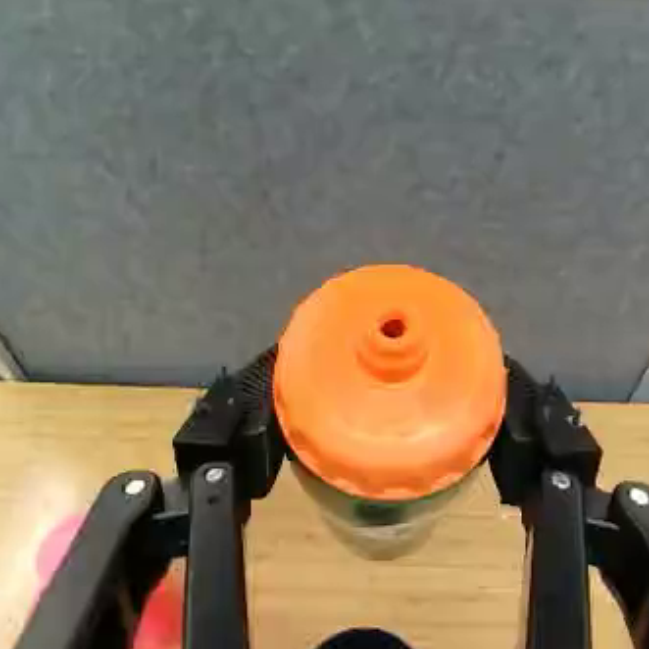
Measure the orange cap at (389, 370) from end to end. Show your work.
Physical size ≈ 6.6 cm
Opposite edges: (389, 265), (389, 499)
Size in pixels = 499 − 265 = 234 px
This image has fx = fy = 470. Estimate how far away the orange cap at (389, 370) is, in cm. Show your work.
Depth = focal length × physical size ÷ size in pixels = 470 × 6.6 ÷ 234 = 13.3 cm
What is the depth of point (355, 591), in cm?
43.2
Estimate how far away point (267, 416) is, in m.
0.144
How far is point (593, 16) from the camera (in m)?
0.348
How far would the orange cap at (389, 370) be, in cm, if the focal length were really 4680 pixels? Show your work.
Depth = focal length × physical size ÷ size in pixels = 4680 × 6.6 ÷ 234 = 132.0 cm
